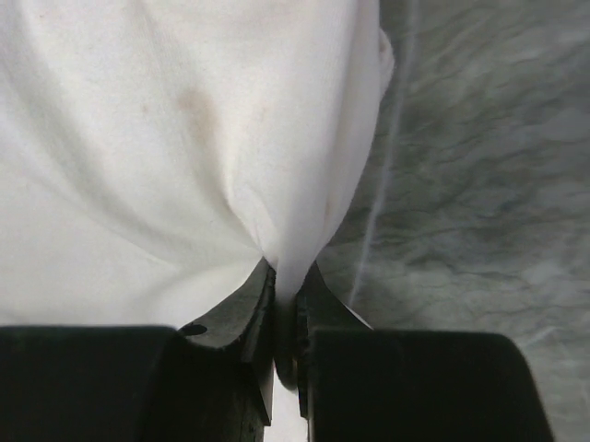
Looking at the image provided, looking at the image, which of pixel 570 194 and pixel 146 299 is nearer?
pixel 570 194

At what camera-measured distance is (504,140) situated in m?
0.122

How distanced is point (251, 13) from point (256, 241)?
7.7 cm

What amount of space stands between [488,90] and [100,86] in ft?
0.443

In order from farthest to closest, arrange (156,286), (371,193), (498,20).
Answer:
(156,286), (371,193), (498,20)

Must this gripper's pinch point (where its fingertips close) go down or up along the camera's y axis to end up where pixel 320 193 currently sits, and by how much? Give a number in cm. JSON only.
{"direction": "up", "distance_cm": 2.7}

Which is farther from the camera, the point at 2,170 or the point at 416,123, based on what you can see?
the point at 2,170

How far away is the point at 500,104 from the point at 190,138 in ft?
0.353

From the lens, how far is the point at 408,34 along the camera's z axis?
11.4 cm

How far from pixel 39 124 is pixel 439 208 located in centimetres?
15.9

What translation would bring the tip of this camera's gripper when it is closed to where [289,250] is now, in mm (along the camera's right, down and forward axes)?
(0, -7, -18)

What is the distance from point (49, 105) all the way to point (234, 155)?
75 mm

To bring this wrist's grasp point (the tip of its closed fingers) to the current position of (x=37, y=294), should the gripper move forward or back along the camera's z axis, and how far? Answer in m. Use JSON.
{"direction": "forward", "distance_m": 0.035}

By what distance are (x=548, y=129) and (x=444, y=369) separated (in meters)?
0.119

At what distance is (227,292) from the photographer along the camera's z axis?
159 millimetres

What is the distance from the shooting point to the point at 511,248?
13.9 centimetres

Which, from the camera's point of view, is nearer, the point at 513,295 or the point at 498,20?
the point at 498,20

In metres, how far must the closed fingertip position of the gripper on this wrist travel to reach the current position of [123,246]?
0.077

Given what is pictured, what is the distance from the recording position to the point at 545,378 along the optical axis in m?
0.163

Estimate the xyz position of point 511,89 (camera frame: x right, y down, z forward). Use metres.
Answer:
(0.067, -0.042, 0.115)

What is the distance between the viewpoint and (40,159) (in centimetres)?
14.7

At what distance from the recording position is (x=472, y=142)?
12.5cm

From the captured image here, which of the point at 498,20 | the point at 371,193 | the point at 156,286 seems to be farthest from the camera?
the point at 156,286

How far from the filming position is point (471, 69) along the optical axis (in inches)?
4.53

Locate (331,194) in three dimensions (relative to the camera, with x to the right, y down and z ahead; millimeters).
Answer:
(10, -8, 123)

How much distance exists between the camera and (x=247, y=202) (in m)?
0.133

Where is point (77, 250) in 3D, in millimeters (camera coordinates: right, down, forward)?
(-105, 15, 167)
